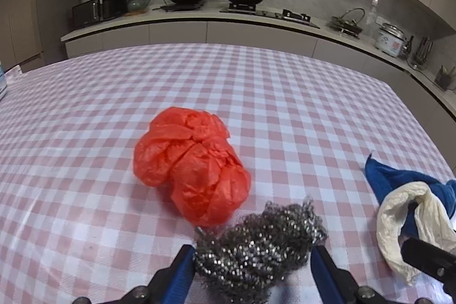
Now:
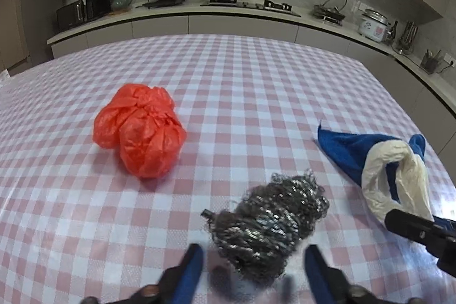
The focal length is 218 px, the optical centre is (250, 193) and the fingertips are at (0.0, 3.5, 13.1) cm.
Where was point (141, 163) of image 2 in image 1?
[202, 212]
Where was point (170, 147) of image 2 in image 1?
[239, 196]
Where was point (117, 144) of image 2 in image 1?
[168, 184]
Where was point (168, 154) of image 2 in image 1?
[236, 205]
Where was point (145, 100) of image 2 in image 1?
[203, 133]
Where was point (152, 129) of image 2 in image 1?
[216, 172]
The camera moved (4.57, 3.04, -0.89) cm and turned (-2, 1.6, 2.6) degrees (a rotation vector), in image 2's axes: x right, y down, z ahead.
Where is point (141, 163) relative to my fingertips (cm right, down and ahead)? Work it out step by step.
In image 1: (202, 212)
Lens distortion: too large to triangulate
Depth ~ 14.2 cm
Right of the camera ~ -7.9 cm
Down from the camera ~ -2.1 cm
From the fingertips = (right, down, depth) - fingertips = (-7.9, -2.1, 14.2) - (0.0, 3.5, 13.1) = (-7.9, -5.6, 1.1) cm
Would the fingertips close on that exact spot? no
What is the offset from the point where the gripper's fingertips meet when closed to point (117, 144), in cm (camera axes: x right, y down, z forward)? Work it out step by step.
In image 1: (168, 184)
Lens distortion: too large to triangulate
Depth ~ 14.8 cm
Right of the camera ~ -10.6 cm
Down from the camera ~ -3.9 cm
From the fingertips = (right, down, depth) - fingertips = (-10.6, -3.9, 14.8) - (0.0, 3.5, 13.1) = (-10.6, -7.4, 1.7) cm
Would the fingertips close on that exact spot? no
